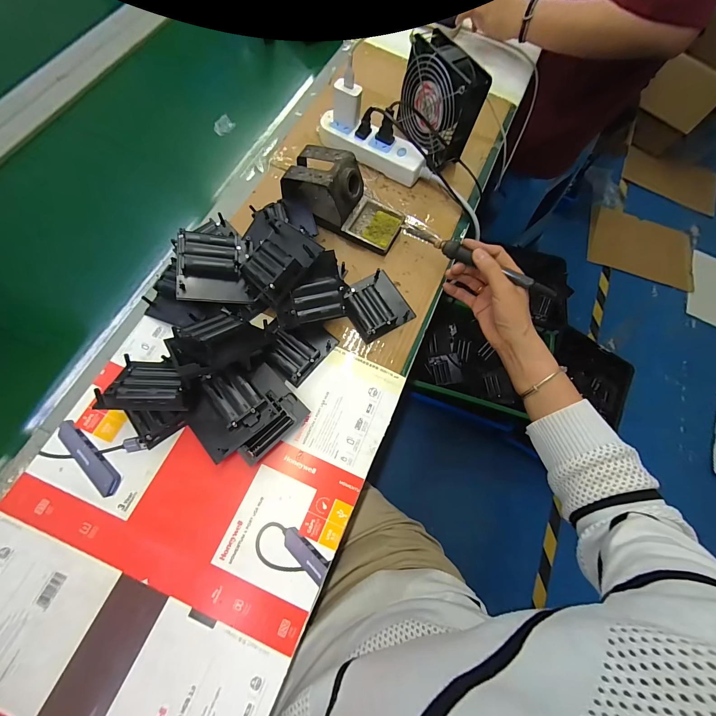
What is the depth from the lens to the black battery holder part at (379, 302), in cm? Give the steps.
Edge pixels: (358, 281), (392, 331)
Real span across the view ≈ 7.7 cm
Span in pixels = sqrt((392 - 358)^2 + (331 - 281)^2) = 60 px
Focal length ≈ 320 px
Distance from the camera = focal length * real span / span in pixels = 320 * 7.7 / 60 = 41.1 cm
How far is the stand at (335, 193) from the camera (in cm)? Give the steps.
Edge pixels: (296, 158), (398, 235)
Real span across the view ≈ 17.0 cm
Span in pixels = sqrt((398 - 296)^2 + (235 - 158)^2) = 128 px
Distance from the camera = focal length * real span / span in pixels = 320 * 17.0 / 128 = 42.5 cm
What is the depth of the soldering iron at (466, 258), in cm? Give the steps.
Edge pixels: (403, 224), (550, 298)
Real span across the view ≈ 20.8 cm
Span in pixels = sqrt((550 - 403)^2 + (298 - 224)^2) = 165 px
Distance from the camera = focal length * real span / span in pixels = 320 * 20.8 / 165 = 40.3 cm
